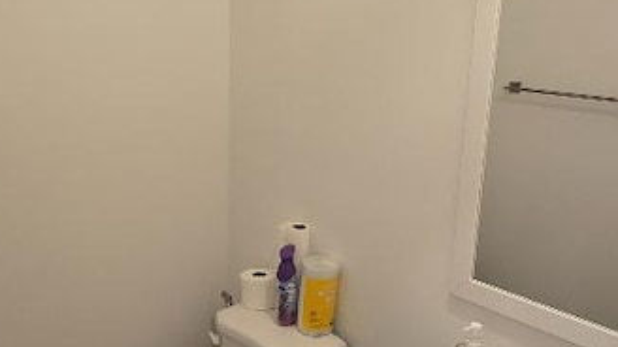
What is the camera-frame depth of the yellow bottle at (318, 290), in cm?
177.3
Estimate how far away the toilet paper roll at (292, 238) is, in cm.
184.7
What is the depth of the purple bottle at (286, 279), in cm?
184.1
